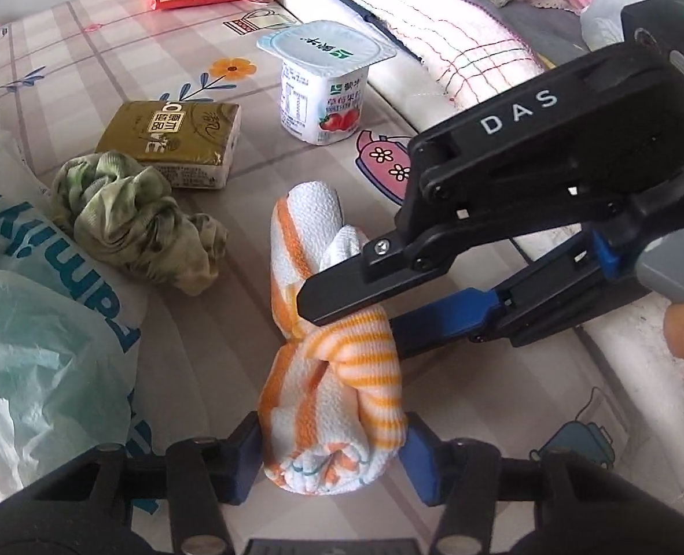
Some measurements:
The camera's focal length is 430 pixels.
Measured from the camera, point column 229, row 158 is 23 centimeters away.
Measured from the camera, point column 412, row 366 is 19 centimeters away.
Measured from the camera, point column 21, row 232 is 11 centimeters away.
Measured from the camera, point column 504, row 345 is 20 centimeters away.
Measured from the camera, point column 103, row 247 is 14 centimeters away.
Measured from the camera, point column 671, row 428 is 17 centimeters away.
